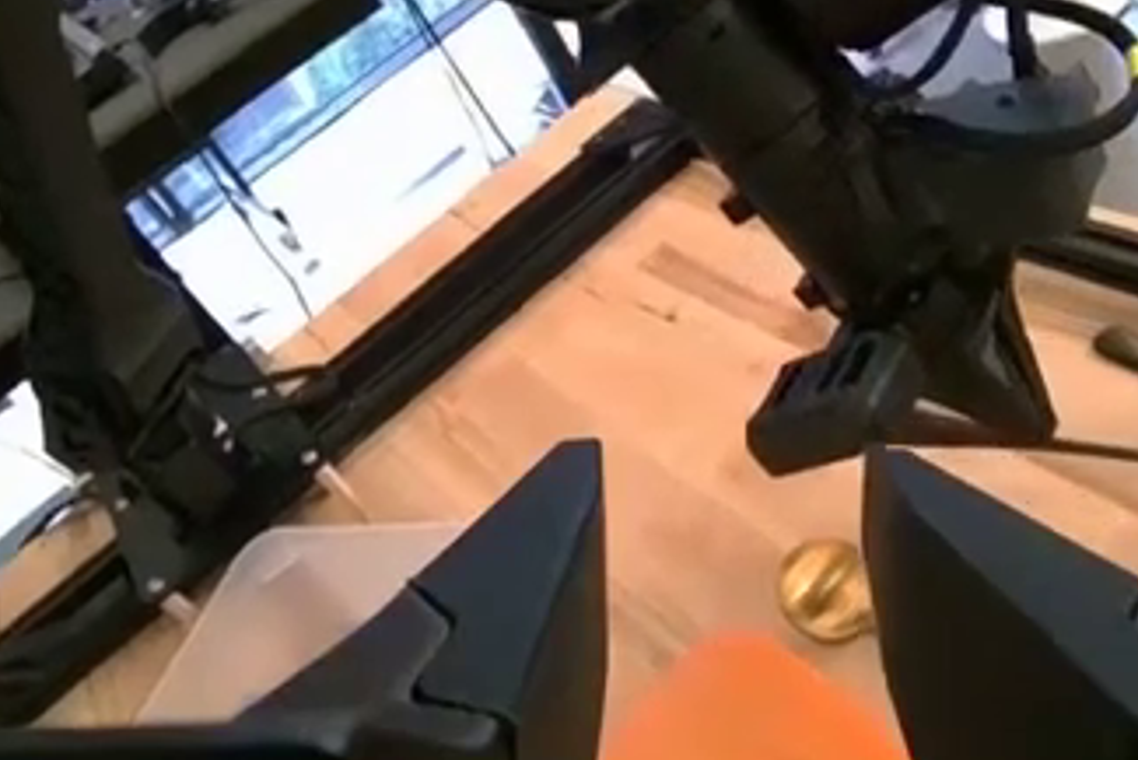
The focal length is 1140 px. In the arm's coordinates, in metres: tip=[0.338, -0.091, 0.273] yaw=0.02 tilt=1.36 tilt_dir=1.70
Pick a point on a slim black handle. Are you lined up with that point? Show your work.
Slim black handle: at (1118, 344)
Going straight down, the gripper lands: below the image
Offset right in the image ≈ 0.072 m
Offset up in the image ≈ 0.303 m
Image right, in the arm's axes = (cos(yaw), sin(yaw)) = (cos(0.02), sin(0.02)) = (1.000, 0.020)
Image up, in the arm's axes = (-sin(yaw), cos(yaw)) = (-0.020, 1.000)
Move = offset right × image right + offset up × image up = 0.072 × (1.000, 0.020) + 0.303 × (-0.020, 1.000) = (0.066, 0.304) m
Goal = tip + move = (0.338, -0.091) + (0.066, 0.304) = (0.404, 0.213) m
Length of the move = √(0.066² + 0.304²) = 0.311 m
Lined up (within 0.02 m)? 0.311 ≥ 0.02, so no
